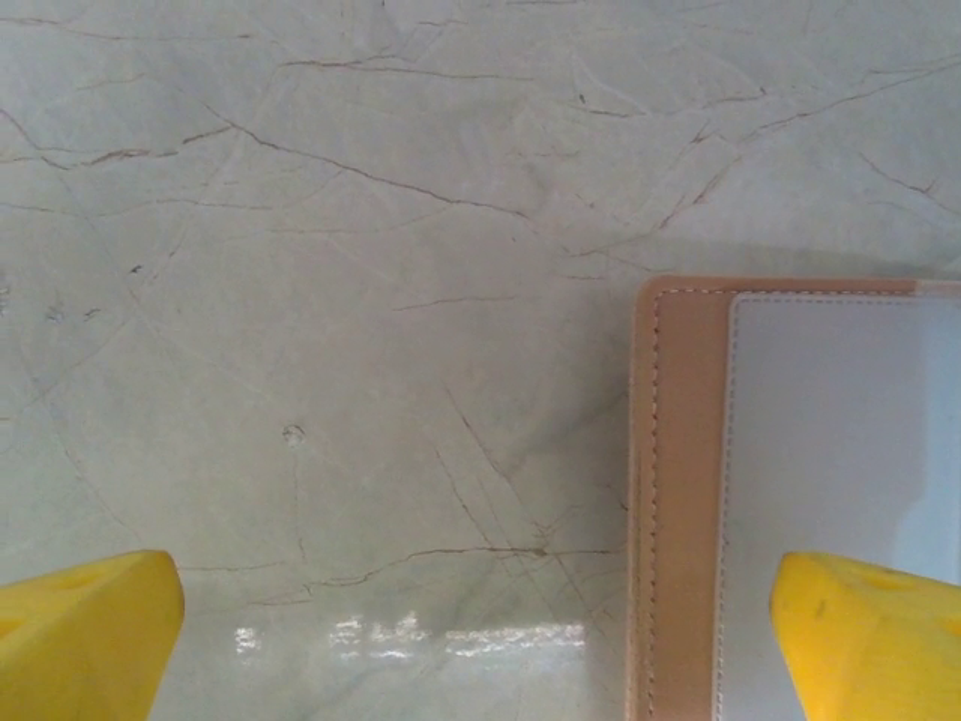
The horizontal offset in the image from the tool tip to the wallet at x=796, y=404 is 2.6 in to the right.
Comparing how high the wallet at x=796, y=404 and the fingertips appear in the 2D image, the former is higher.
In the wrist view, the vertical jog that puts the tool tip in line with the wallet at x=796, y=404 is 0.5 in up.
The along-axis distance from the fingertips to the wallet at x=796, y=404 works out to 1.4 in.
